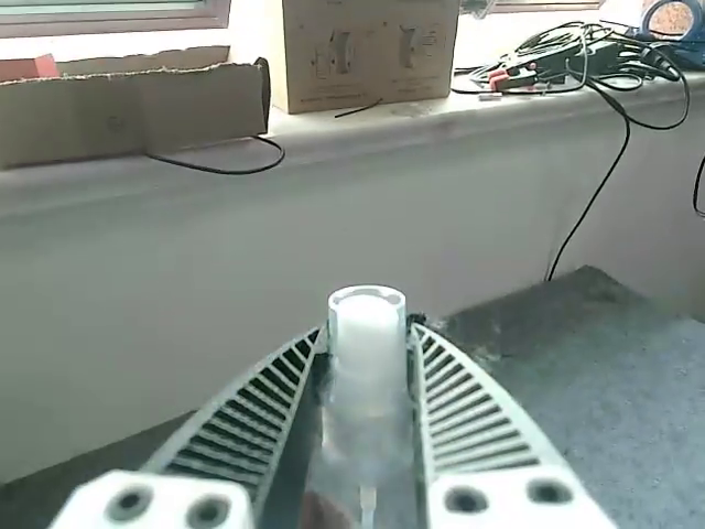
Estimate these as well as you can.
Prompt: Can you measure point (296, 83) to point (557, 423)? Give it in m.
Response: Around 0.398 meters

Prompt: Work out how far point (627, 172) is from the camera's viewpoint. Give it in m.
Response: Around 0.692 meters

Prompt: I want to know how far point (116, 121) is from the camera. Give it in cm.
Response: Around 32.2 centimeters

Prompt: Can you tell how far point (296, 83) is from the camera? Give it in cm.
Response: Around 45.1 centimeters

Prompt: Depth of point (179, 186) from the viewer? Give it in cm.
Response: Around 40.3 centimeters

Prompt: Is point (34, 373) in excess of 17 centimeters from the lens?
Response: Yes

